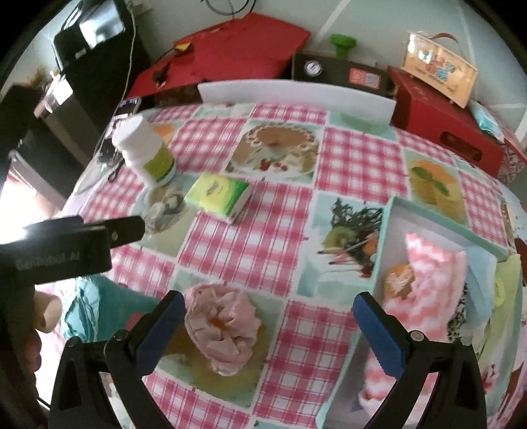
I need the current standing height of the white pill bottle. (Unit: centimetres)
Its top is 10.1 cm up.
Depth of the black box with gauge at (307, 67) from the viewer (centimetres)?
It's 26.5 cm away.
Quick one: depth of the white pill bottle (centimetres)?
Depth: 19.9 cm.
